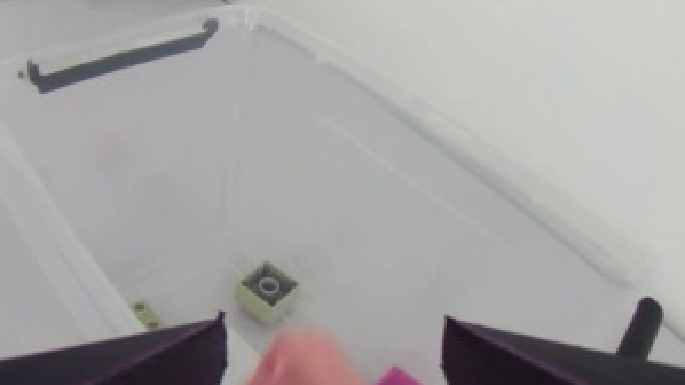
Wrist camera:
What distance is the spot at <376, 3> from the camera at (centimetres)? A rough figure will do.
~57 centimetres
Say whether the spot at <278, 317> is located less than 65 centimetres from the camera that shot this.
Yes
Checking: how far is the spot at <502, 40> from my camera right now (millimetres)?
~474 millimetres
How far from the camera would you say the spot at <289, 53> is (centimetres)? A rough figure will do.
~30 centimetres
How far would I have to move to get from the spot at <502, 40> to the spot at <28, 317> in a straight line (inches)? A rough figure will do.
~18 inches
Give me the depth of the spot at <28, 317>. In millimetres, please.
~298 millimetres
